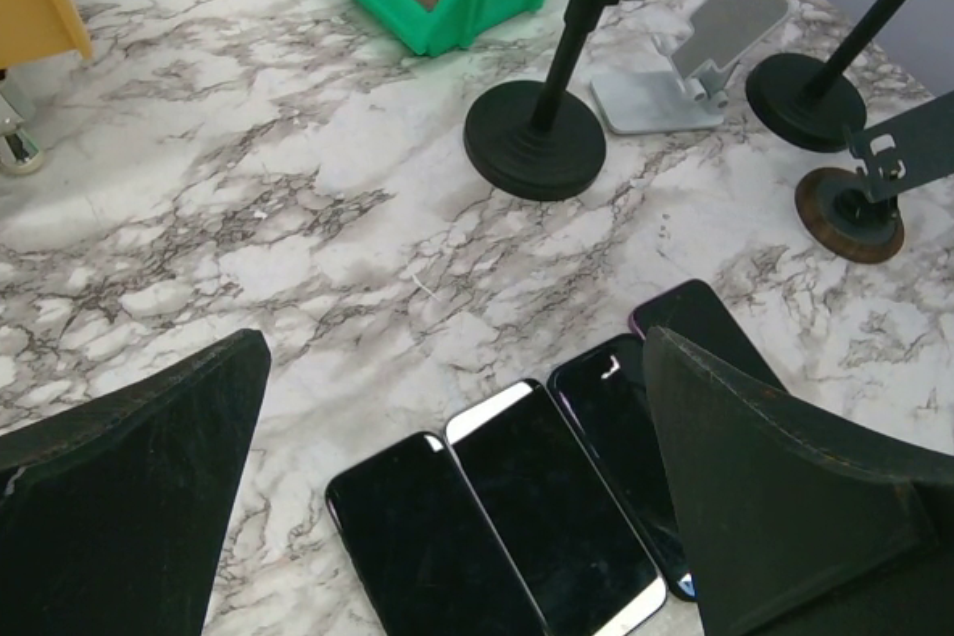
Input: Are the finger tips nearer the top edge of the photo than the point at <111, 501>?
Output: yes
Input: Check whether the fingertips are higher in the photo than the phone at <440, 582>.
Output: yes
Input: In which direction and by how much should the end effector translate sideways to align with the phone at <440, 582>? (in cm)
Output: 1.6 centimetres left
